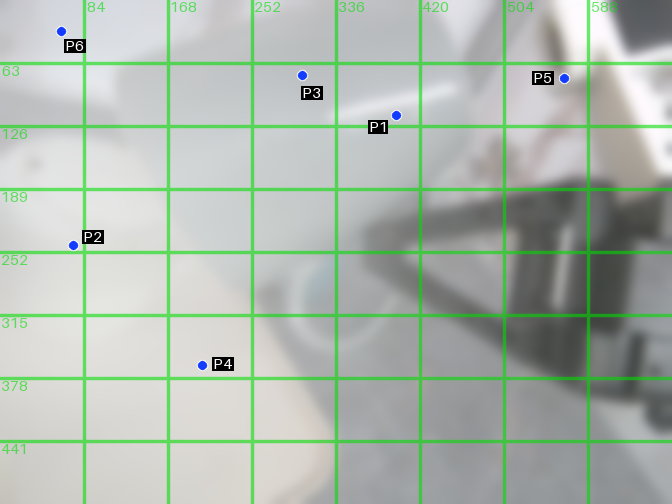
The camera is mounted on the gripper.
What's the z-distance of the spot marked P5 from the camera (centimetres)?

approx. 17.4 cm

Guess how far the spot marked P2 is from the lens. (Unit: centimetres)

approx. 28.4 cm

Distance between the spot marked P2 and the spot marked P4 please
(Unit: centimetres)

approx. 11.7 cm

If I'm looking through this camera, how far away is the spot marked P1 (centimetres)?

approx. 16.1 cm

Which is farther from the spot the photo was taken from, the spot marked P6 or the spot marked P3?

the spot marked P6

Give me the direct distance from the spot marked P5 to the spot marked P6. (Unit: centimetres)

approx. 48.5 cm

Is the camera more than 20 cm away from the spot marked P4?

yep

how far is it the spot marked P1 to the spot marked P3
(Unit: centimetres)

approx. 3.1 cm

